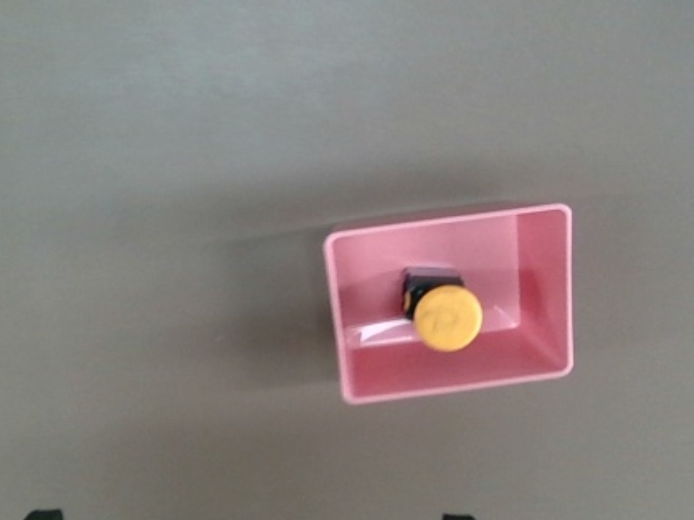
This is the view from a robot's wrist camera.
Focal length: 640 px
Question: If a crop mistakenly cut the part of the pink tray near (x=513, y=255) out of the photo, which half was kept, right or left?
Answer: left

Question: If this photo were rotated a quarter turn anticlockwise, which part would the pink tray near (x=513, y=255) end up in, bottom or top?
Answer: top

